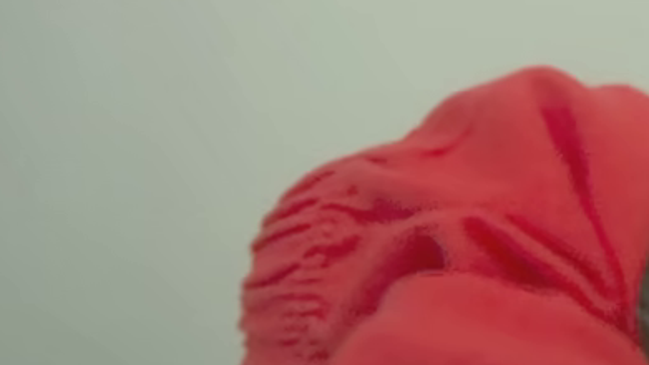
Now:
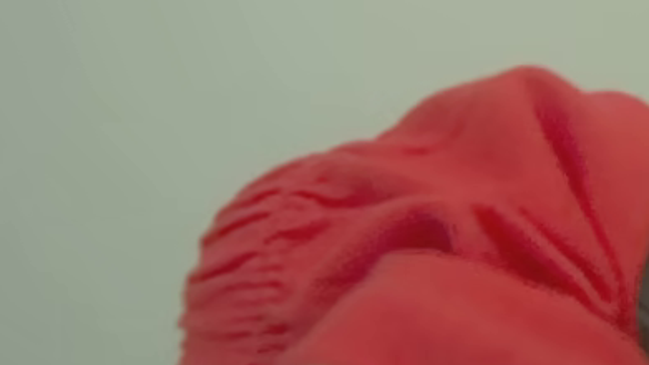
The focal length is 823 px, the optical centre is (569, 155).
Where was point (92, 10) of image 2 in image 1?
out of view
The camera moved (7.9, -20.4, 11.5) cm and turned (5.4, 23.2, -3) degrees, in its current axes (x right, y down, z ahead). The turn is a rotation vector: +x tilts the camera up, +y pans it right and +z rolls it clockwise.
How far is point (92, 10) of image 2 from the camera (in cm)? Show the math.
Same point in image 1: out of view, so can't triangulate
Depth ≈ 57.6 cm
